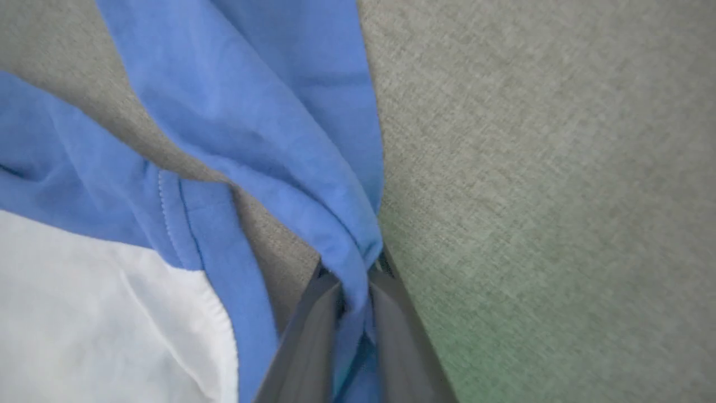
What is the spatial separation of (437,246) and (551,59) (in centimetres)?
7.4

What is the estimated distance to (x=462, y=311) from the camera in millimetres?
96

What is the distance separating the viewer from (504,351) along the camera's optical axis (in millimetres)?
95

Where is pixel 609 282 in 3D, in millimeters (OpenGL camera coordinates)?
(85, -27, -89)

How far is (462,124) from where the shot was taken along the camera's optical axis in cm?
9.3

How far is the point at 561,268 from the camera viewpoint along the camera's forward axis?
91 millimetres

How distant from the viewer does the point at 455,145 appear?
0.307 feet

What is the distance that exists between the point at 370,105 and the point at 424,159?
2.6 centimetres

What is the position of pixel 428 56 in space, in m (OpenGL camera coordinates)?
(0.025, 0.050, -0.094)

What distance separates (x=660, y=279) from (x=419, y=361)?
0.096 metres

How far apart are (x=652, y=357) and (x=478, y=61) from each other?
0.119 m

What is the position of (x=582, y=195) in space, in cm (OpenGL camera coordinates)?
(7.5, 0.2, -8.9)

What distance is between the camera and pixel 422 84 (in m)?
0.094

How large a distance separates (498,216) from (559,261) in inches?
1.00

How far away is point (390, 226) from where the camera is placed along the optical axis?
97mm

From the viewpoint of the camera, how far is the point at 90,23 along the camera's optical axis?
11.0cm

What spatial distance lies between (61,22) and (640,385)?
272 millimetres

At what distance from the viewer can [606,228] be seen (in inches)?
3.50
